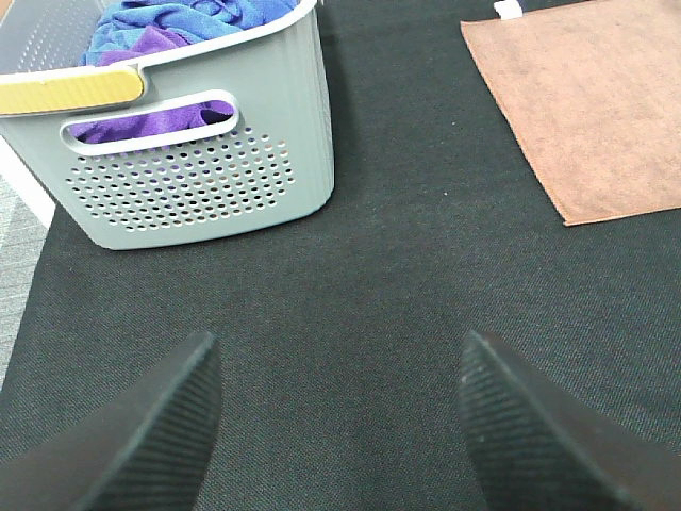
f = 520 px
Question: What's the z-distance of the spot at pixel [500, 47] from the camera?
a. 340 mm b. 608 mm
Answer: b

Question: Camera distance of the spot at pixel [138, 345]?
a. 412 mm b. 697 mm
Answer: a

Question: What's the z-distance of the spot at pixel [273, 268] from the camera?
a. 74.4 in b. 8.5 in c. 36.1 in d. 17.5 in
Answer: d

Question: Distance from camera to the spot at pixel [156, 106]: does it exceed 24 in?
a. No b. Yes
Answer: a

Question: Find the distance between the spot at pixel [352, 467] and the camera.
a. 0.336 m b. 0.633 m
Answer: a

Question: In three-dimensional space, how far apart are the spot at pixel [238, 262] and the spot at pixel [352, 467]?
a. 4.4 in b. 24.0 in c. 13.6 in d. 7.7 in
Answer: d

